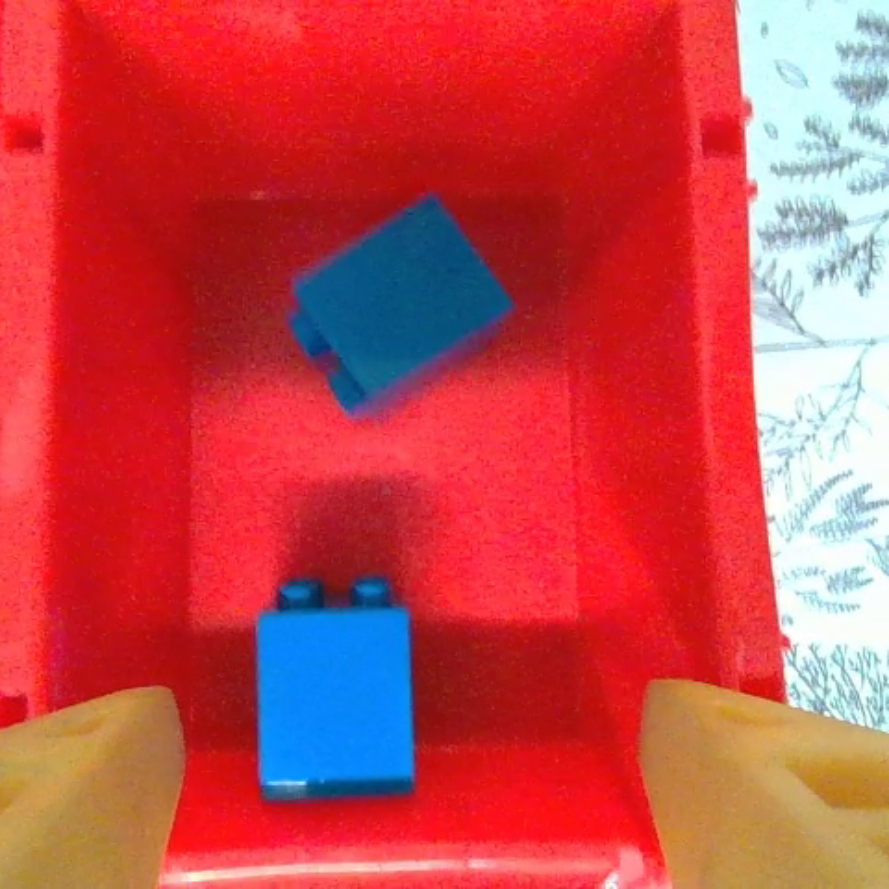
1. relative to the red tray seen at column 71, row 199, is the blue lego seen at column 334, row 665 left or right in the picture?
Right.
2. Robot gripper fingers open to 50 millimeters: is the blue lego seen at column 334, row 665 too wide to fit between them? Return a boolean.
False
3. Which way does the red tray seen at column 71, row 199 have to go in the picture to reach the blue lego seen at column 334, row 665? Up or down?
Down.
